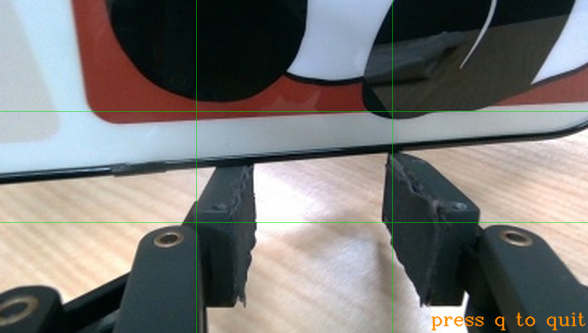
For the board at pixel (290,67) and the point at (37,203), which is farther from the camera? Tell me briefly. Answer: The point at (37,203) is further.
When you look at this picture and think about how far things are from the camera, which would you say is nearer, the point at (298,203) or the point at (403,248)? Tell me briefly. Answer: The point at (403,248) is the nearer one.
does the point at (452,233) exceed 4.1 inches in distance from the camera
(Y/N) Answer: N
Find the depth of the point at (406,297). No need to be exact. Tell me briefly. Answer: The depth is 4 inches.
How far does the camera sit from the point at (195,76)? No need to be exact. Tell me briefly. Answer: The depth is 3 inches.
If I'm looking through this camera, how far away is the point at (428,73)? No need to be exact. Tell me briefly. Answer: It's about 3 inches away.
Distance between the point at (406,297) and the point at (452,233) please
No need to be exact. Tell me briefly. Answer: Close to 2 inches.
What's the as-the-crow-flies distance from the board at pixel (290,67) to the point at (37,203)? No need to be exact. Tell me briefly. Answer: Somewhere around 5 inches.
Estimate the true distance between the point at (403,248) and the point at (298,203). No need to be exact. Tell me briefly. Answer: Just about 2 inches.
